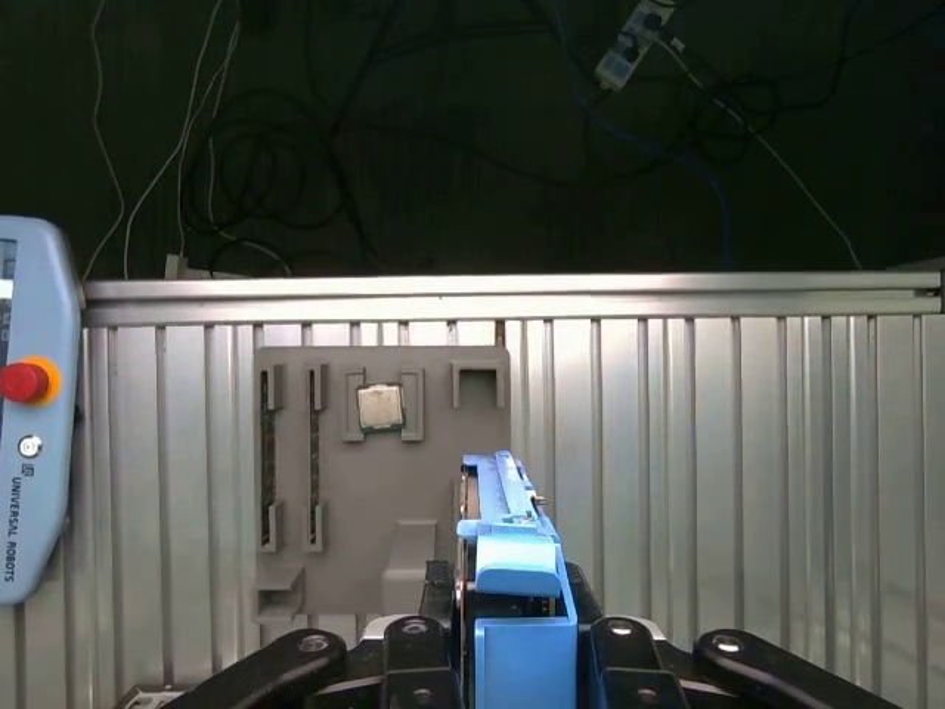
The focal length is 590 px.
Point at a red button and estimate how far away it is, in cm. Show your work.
Pixel: (24, 383)
Opposite edges: (25, 364), (25, 402)
Size in pixels = 402 − 364 = 38 px
Actual size ≈ 2.8 cm
Distance = focal length × actual size / size in pixels = 590 × 2.8 / 38 = 43.5 cm
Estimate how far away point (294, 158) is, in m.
1.31
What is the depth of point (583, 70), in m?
1.32
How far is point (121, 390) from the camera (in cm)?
47.6
